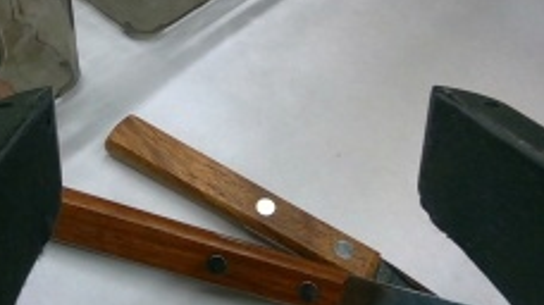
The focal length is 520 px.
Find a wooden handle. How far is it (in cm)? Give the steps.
Pixel: (177, 165)
Endpoints: (112, 129), (375, 276)
Size in the image = √((375 − 112)² + (276 − 129)²) = 301 px
True size ≈ 9.8 cm
Depth = focal length × true size / size in the image = 520 × 9.8 / 301 = 16.9 cm
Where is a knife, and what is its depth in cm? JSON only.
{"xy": [103, 227], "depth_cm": 15.7}
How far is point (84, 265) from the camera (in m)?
0.160
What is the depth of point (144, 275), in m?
0.160
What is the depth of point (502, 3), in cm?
27.5
